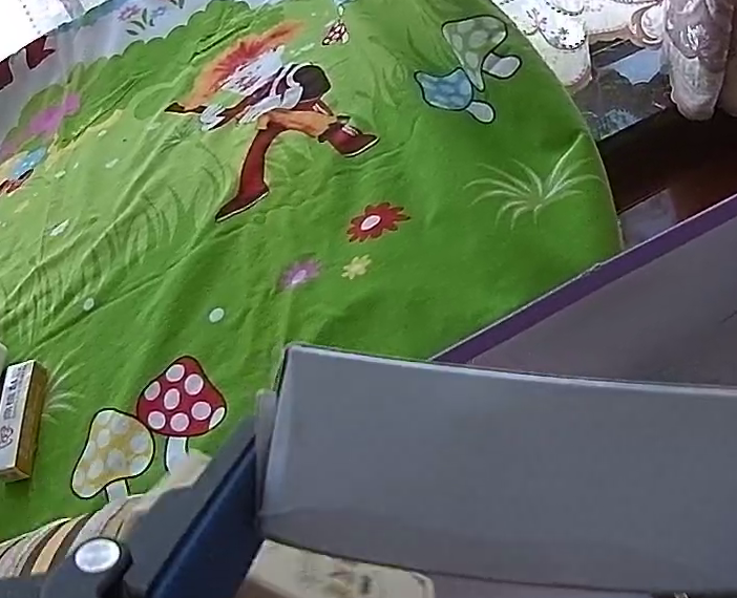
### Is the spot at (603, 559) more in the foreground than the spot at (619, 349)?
yes

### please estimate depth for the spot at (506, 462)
9.6 cm

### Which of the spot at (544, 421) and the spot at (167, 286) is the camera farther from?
the spot at (167, 286)

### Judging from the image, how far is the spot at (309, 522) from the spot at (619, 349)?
27.1 cm

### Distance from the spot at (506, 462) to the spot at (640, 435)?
2.1 cm

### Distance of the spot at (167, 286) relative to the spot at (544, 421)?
34.0 cm

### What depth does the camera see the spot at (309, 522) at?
10.0 cm

